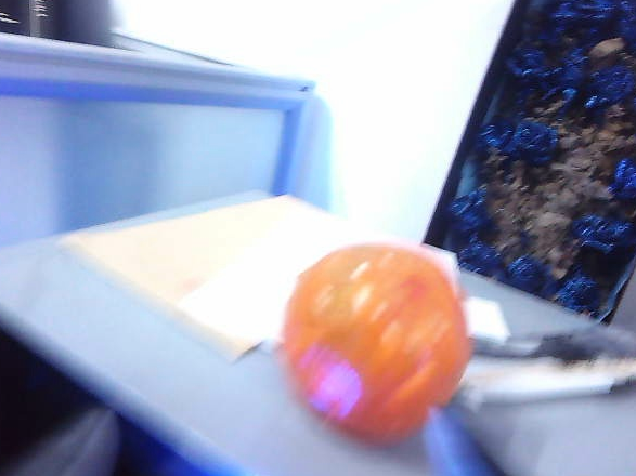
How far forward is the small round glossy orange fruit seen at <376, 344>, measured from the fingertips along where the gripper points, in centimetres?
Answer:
7.0 centimetres
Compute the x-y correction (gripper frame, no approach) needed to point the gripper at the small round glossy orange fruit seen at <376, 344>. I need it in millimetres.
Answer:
Right: 29 millimetres, down: 53 millimetres
